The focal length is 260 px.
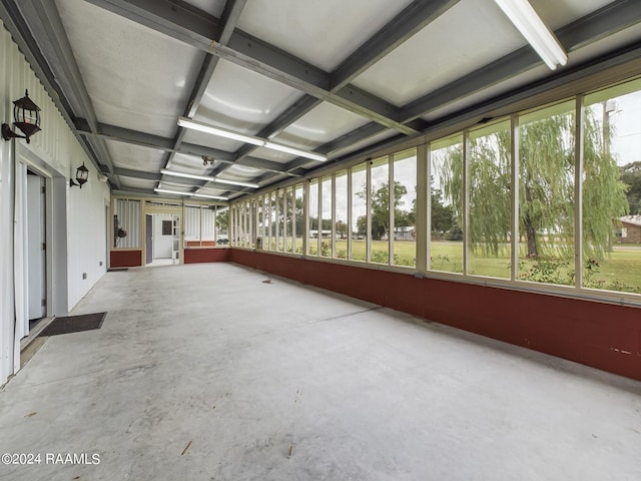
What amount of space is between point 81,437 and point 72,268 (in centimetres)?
388

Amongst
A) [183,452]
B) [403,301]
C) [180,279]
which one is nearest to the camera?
[183,452]

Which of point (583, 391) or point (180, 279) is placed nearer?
point (583, 391)

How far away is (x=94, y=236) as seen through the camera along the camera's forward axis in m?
6.53

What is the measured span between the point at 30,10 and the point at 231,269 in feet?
29.0

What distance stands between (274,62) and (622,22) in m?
2.96

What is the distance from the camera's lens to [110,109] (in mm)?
4047

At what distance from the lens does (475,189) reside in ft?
12.5

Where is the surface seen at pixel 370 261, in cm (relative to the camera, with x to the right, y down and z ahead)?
(104, 43, 540)

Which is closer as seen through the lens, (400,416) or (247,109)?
(400,416)

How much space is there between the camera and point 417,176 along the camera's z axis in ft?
14.5

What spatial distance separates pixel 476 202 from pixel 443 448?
3209 mm

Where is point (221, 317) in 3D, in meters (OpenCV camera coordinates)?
(-1.64, 1.27, 4.29)

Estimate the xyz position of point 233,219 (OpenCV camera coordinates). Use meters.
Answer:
(-4.29, -1.02, 12.81)

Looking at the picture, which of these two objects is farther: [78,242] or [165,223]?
[165,223]

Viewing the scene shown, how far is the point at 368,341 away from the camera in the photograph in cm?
334

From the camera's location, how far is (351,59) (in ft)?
9.09

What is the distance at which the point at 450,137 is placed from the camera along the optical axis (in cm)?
404

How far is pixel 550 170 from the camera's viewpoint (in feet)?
10.2

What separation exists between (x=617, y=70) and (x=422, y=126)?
83.5 inches

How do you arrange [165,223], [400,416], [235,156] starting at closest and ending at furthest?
[400,416], [235,156], [165,223]

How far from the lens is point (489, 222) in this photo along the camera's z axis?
144 inches

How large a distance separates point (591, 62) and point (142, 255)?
43.3 feet
